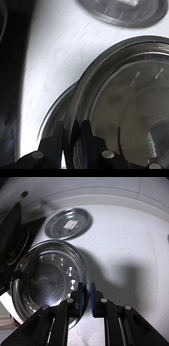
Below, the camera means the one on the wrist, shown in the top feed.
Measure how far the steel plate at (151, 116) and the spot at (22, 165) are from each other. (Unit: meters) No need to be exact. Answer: Roughly 0.13 meters in a straight line.
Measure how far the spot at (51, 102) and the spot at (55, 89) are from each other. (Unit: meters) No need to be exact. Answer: Roughly 0.02 meters in a straight line.
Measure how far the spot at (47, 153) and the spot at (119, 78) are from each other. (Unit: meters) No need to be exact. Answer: Roughly 0.10 meters in a straight line.
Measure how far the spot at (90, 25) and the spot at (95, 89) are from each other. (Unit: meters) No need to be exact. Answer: Roughly 0.13 meters in a straight line.
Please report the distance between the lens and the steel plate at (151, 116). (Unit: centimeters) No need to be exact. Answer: About 15 centimeters.
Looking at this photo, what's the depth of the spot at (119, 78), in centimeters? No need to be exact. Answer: I'd estimate 15 centimeters.
